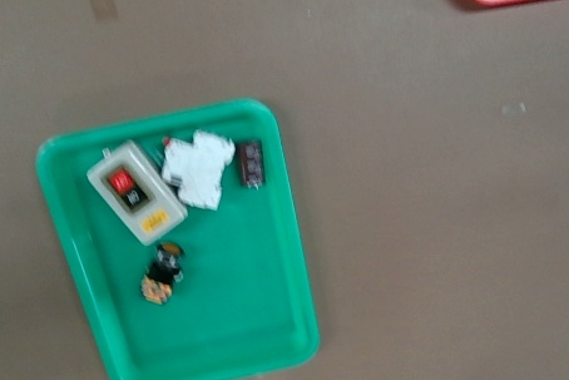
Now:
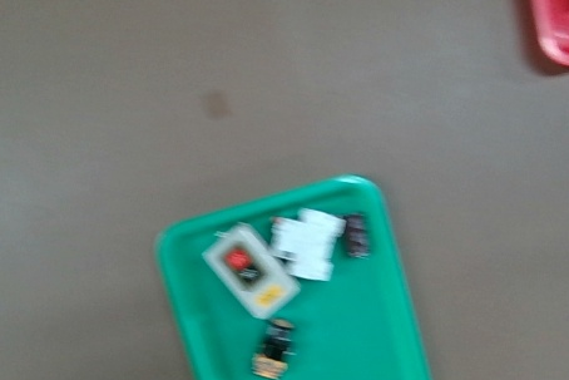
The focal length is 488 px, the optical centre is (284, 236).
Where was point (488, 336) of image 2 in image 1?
[375, 271]
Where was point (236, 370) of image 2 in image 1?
[122, 291]
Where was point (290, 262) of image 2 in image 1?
[177, 188]
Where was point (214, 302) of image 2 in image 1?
[101, 223]
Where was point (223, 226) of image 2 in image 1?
[110, 143]
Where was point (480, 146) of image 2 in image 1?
[387, 80]
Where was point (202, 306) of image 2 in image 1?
[87, 226]
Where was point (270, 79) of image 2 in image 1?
out of view
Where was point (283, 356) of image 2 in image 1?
[172, 280]
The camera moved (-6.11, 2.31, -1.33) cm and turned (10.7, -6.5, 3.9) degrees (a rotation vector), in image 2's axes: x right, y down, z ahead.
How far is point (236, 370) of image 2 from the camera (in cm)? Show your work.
Match in image 1: (122, 291)
Lens distortion: small
Without the rotation = (122, 291) rotated by (-10.7, 6.5, -3.9) degrees = (184, 393)
Shift in x = 184 - 236 = -52 px
Pixels from centre = 184 - 284 = -100 px
Depth = (focal length * move right - pixels from centre * move ahead) / shift = (488 * (-6.11) - (-100) * (-1.33)) / (-52) = (-2981.68 - 133) / (-52) = -3114.68 / (-52) = 59.9 cm
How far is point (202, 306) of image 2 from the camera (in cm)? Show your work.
Match in image 1: (87, 226)
Lens distortion: small
Without the rotation = (87, 226) rotated by (-10.7, 6.5, -3.9) degrees = (149, 328)
Shift in x = 149 - 202 = -53 px
Pixels from centre = 149 - 284 = -135 px
Depth = (focal length * move right - pixels from centre * move ahead) / shift = (488 * (-6.11) - (-135) * (-1.33)) / (-53) = (-2981.68 - 179.55) / (-53) = -3161.23 / (-53) = 59.6 cm
